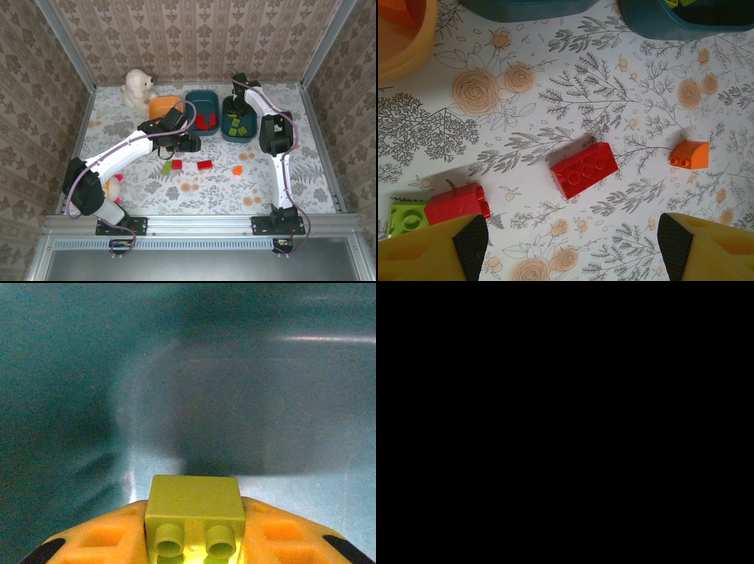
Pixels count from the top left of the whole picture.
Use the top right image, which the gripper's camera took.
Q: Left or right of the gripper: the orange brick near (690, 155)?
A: right
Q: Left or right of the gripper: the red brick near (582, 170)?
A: right
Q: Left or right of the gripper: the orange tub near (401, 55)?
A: left
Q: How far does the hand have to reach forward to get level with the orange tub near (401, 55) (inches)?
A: 2.8 inches
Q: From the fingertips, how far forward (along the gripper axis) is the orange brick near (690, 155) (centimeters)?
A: 16.5 centimeters
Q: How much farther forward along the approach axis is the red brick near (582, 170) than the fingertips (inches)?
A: 4.8 inches
